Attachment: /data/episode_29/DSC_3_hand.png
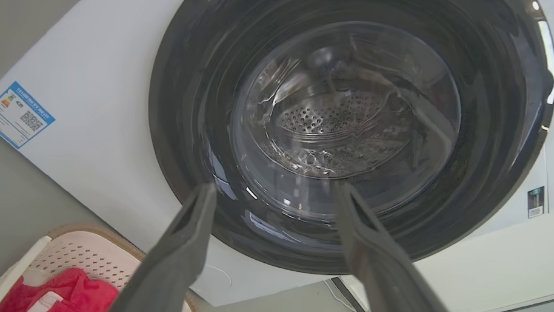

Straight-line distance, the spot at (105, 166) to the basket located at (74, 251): 0.123 metres.
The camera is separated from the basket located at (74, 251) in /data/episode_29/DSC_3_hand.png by 0.392 metres.
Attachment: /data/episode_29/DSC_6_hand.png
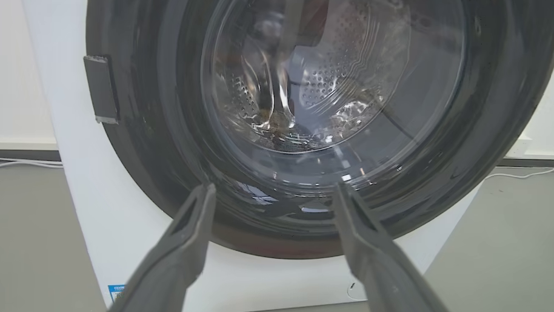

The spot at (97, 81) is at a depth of 0.255 metres.
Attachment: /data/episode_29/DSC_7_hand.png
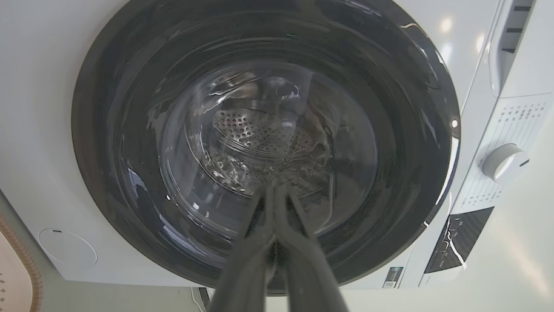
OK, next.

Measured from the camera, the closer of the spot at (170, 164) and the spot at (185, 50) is the spot at (185, 50).
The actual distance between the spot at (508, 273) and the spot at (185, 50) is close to 0.742 metres.
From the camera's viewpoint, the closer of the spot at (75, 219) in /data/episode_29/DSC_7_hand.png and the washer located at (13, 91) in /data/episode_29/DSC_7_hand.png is the washer located at (13, 91) in /data/episode_29/DSC_7_hand.png.
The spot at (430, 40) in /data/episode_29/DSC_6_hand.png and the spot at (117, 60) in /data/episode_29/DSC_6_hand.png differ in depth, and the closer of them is the spot at (117, 60) in /data/episode_29/DSC_6_hand.png.
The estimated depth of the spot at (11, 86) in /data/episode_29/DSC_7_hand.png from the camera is 0.339 metres.
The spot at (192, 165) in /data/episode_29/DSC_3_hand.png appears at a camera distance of 0.396 metres.
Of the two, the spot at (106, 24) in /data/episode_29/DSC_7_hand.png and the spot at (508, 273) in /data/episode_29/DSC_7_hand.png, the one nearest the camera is the spot at (106, 24) in /data/episode_29/DSC_7_hand.png.
